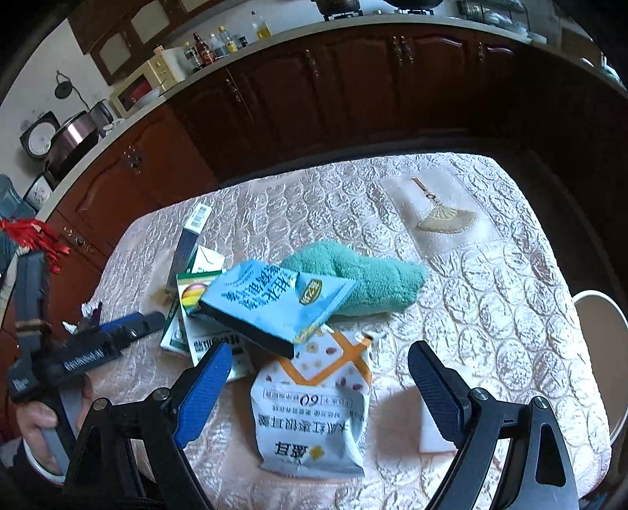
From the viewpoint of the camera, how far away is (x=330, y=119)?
104.1 centimetres

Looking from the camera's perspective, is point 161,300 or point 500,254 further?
point 161,300

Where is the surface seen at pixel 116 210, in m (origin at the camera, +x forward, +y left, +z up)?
(0.674, 0.774, 0.267)

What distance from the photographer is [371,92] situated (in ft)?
2.927

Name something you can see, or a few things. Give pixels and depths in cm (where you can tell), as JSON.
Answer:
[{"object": "teal towel", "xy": [364, 278], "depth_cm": 18.3}, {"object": "white-and-orange snack bag", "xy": [314, 408], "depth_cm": 14.9}, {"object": "blue bag", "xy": [275, 301], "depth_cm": 16.4}, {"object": "white block", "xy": [431, 427]}, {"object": "quilted cloth", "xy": [490, 294], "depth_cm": 17.5}]

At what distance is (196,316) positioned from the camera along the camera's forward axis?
186 mm

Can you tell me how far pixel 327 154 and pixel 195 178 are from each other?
74.9cm

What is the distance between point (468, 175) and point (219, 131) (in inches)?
50.16

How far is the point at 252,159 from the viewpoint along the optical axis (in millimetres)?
1245

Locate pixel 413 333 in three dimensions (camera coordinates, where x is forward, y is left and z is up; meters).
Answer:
(0.184, -0.079, -0.044)

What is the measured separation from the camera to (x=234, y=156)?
1.217 metres

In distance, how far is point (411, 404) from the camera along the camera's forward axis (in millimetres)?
153

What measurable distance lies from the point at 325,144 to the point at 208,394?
1.338 metres

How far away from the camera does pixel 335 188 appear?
1.016ft

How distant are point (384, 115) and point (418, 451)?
131.8 cm

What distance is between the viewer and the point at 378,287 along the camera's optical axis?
181 mm

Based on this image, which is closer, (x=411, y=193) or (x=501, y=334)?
(x=501, y=334)

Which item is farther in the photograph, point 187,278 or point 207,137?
point 207,137
